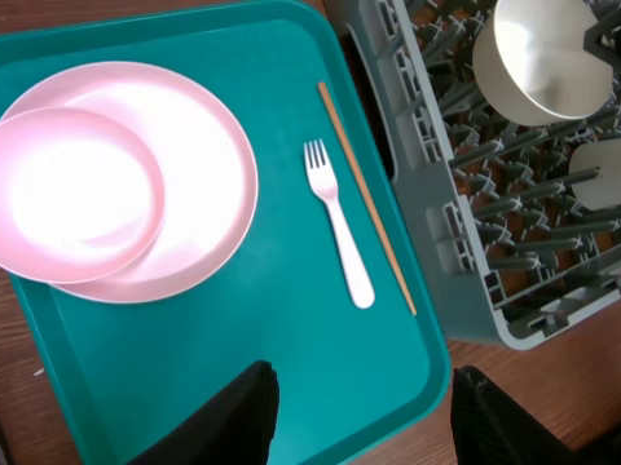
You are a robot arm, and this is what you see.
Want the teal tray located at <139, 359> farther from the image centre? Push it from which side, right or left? right
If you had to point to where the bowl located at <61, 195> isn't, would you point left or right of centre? right
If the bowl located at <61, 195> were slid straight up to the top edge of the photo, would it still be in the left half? yes
